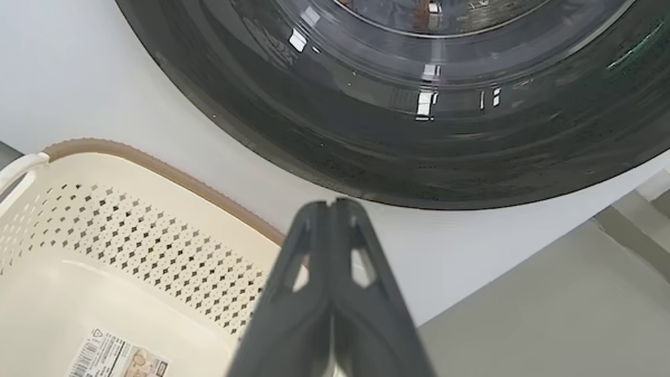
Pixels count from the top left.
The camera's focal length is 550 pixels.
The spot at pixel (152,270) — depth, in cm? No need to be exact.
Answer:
54 centimeters
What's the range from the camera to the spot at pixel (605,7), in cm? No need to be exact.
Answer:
35 centimeters
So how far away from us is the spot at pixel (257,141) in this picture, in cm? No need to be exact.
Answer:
43 centimeters
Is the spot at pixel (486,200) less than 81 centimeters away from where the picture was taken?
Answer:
Yes
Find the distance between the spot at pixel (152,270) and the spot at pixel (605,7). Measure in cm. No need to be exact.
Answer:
45 centimeters
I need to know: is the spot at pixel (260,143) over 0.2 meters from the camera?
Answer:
Yes
